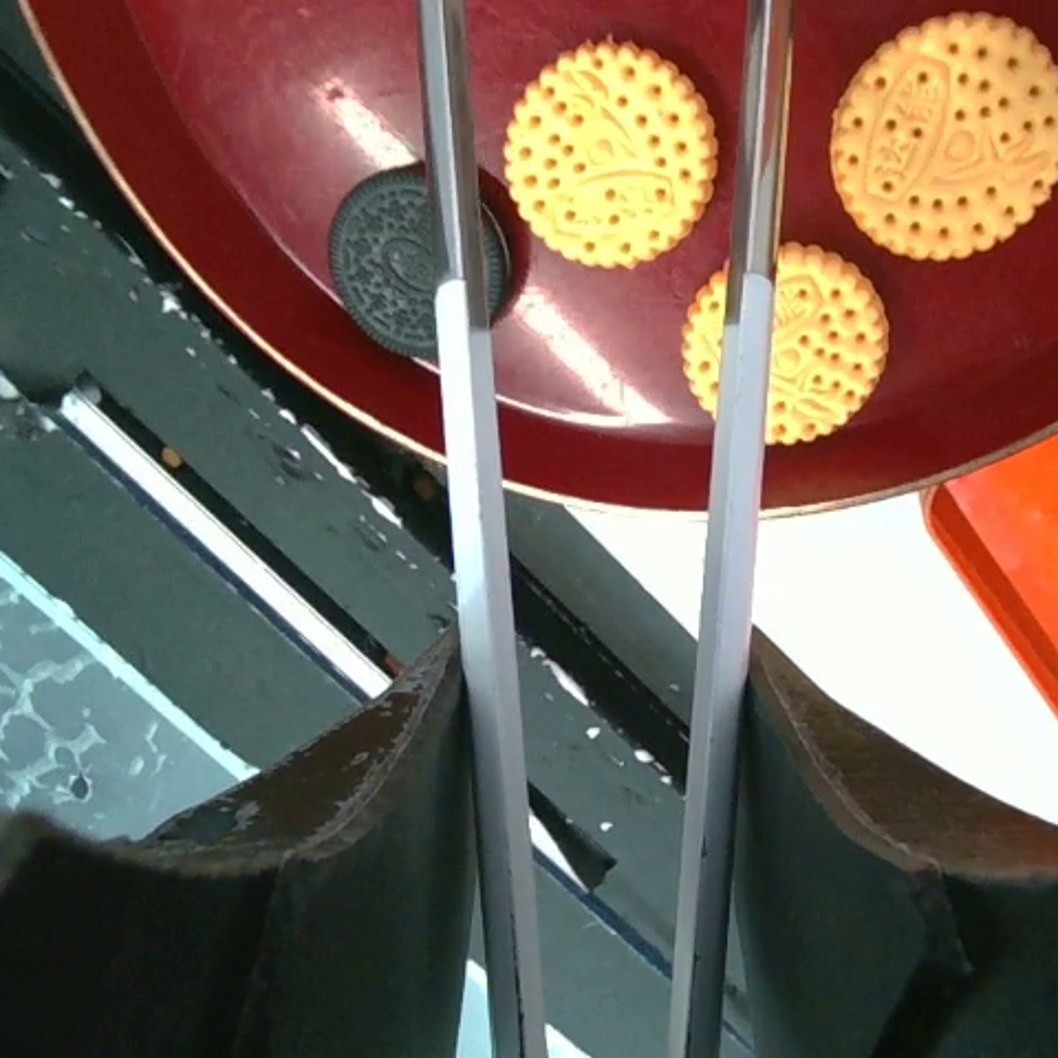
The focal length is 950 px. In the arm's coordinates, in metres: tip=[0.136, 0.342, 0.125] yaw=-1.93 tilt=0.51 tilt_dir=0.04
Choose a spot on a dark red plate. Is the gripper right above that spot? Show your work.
Dark red plate: pixel (247, 98)
Where the gripper would land: (697, 424)
Gap right in the picture ≈ -0.113 m
Gap up in the picture ≈ 0.077 m
Picture right, in the arm's axes = (cos(yaw), sin(yaw)) = (cos(-1.93), sin(-1.93)) = (-0.352, -0.936)
Picture up, in the arm's axes = (-sin(yaw), cos(yaw)) = (0.936, -0.352)
Move = gap right × picture right + gap up × picture up = -0.113 × (-0.352, -0.936) + 0.077 × (0.936, -0.352) = (0.112, 0.079) m
Target = tip + move = (0.136, 0.342) + (0.112, 0.079) = (0.248, 0.421) m
Distance to move = √(0.112² + 0.079²) = 0.137 m
Lined up (within 0.02 m)? 0.137 ≥ 0.02, so no
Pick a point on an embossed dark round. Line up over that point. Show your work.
Embossed dark round: pixel (384, 265)
Where the gripper would land: (697, 424)
Gap right in the picture ≈ -0.076 m
Gap up in the picture ≈ 0.040 m
Picture right, in the arm's axes = (cos(yaw), sin(yaw)) = (cos(-1.93), sin(-1.93)) = (-0.352, -0.936)
Picture up, in the arm's axes = (-sin(yaw), cos(yaw)) = (0.936, -0.352)
Move = gap right × picture right + gap up × picture up = -0.076 × (-0.352, -0.936) + 0.040 × (0.936, -0.352) = (0.064, 0.057) m
Target = tip + move = (0.136, 0.342) + (0.064, 0.057) = (0.200, 0.399) m
Distance to move = √(0.064² + 0.057²) = 0.086 m
Lined up before moving (within 0.02 m)? 0.086 ≥ 0.02, so no
